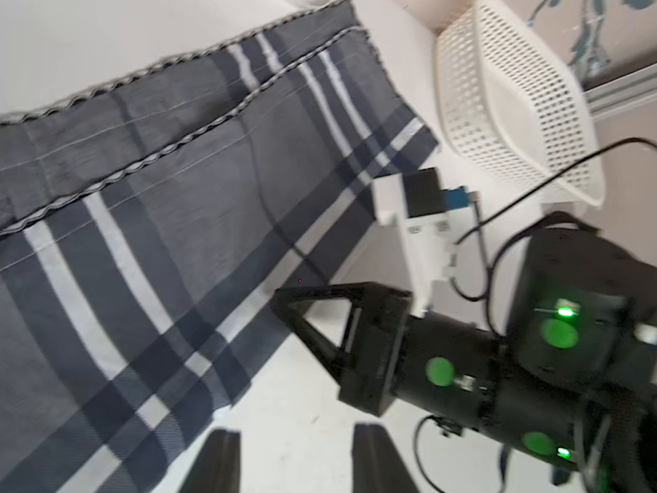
Camera-to-pixel (132, 289) range? Answer in inches.

13.2

How far does pixel (140, 176) lie from the point of view of this shot? Answer in inches.

13.8

How far from the camera would you say pixel (65, 356) is? Answer in inches.

11.8

which one is more distant pixel (165, 66) or pixel (12, 408)

pixel (165, 66)

How far does the camera sit from pixel (383, 41)? Answer in inches.

24.2

Find the depth of pixel (604, 294). Answer in inches.

9.4

